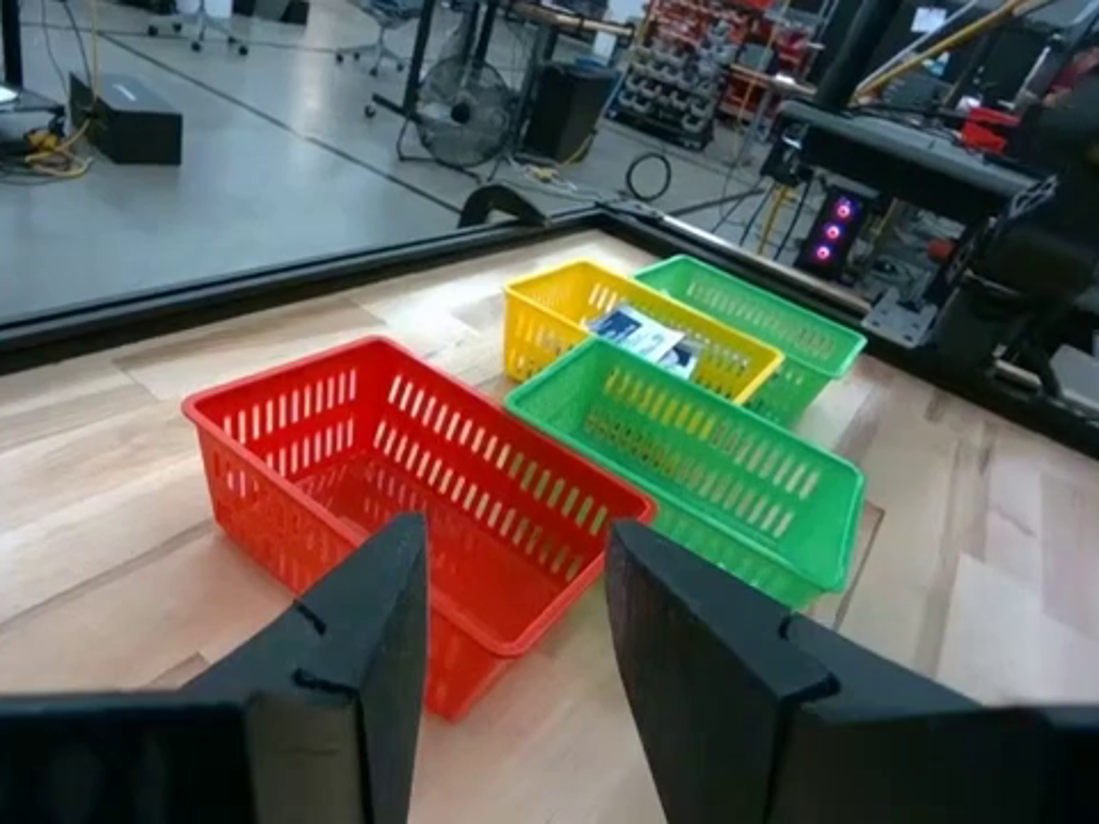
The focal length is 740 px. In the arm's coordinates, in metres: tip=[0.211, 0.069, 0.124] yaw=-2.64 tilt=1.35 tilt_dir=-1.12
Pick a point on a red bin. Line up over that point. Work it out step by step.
Red bin: pixel (406, 493)
Where the gripper would land: below the picture
Offset right in the picture ~ -0.001 m
Offset up in the picture ~ 0.206 m
Picture right, in the arm's axes = (cos(yaw), sin(yaw)) = (cos(-2.64), sin(-2.64)) = (-0.877, -0.481)
Picture up, in the arm's axes = (-sin(yaw), cos(yaw)) = (0.481, -0.877)
Move = offset right * picture right + offset up * picture up = -0.001 * (-0.877, -0.481) + 0.206 * (0.481, -0.877) = (0.100, -0.180) m
Target = tip + move = (0.211, 0.069) + (0.100, -0.180) = (0.311, -0.111) m
Length of the move = sqrt(0.100**2 + (-0.180)**2) = 0.206 m
Lined up before moving (within 0.02 m)? 0.206 >= 0.02, so no
